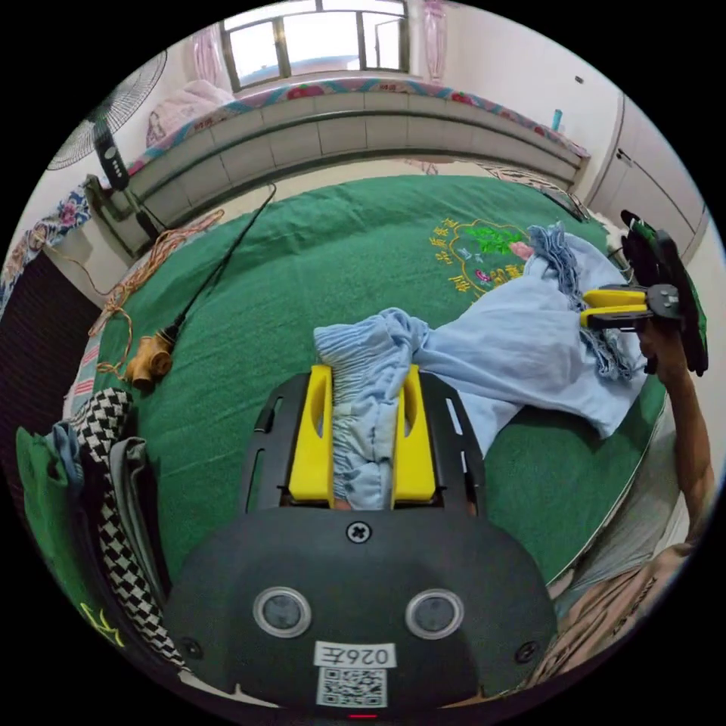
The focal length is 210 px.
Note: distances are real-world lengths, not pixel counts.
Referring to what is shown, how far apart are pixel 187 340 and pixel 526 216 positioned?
0.86 m

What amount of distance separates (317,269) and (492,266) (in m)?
0.31

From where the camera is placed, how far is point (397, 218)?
37.7cm

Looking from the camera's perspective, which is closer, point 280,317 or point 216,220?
point 280,317

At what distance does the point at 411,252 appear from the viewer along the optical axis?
335 mm

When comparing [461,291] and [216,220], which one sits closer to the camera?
[461,291]

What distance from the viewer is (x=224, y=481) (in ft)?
0.68

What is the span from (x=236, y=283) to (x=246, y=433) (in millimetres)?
285

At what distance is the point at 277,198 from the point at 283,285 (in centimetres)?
38.6

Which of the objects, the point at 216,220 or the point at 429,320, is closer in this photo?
the point at 429,320

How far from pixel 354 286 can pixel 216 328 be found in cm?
23.6

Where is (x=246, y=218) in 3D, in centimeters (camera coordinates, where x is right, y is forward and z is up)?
(-29.3, 39.5, 37.1)

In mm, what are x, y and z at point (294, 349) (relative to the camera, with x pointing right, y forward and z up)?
(-94, 271, 25)

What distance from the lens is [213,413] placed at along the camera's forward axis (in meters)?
0.24

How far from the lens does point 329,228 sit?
36.9cm

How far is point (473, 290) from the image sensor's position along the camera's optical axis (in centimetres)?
29.6

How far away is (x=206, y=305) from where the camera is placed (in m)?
0.33

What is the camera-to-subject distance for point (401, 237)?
355mm

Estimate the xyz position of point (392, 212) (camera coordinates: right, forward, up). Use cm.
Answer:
(5.7, 37.9, 33.4)

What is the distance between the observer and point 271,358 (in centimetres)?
26.8

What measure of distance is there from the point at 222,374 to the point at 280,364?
0.09 metres
